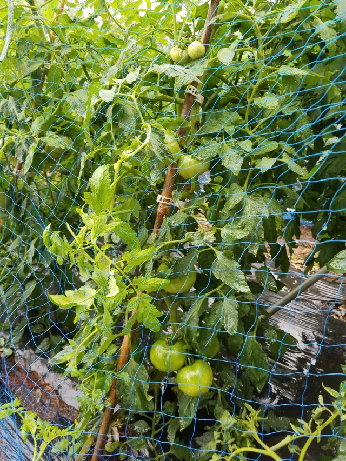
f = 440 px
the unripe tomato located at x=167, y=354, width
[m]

Roughly 0.065 m.

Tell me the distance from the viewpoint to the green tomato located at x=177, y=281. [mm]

The camera is 795 mm from the green tomato located at x=177, y=281.

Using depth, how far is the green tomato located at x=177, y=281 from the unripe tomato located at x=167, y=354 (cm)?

roughly 13.1 cm

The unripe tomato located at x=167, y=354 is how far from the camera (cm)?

78.9 cm, roughly.

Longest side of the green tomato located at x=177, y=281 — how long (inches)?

Roughly 2.7 in.

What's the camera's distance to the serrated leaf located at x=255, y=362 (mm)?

Depth: 810 mm.

